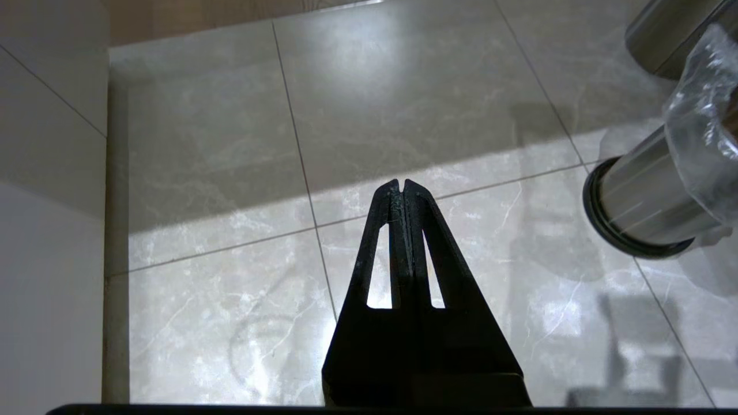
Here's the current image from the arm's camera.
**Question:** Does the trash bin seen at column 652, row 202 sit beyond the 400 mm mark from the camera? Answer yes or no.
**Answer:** Yes.

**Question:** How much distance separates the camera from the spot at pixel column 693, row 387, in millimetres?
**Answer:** It's 669 mm away.

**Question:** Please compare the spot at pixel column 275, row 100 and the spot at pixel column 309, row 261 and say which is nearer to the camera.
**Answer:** the spot at pixel column 309, row 261

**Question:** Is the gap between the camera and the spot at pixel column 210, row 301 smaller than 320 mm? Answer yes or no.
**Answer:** No.

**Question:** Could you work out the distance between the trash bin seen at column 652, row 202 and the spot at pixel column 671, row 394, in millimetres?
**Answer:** It's about 343 mm.

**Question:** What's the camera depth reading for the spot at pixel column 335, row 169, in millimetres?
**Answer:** It's 841 mm away.

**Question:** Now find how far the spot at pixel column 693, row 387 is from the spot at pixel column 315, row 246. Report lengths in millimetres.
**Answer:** Estimated: 736 mm.

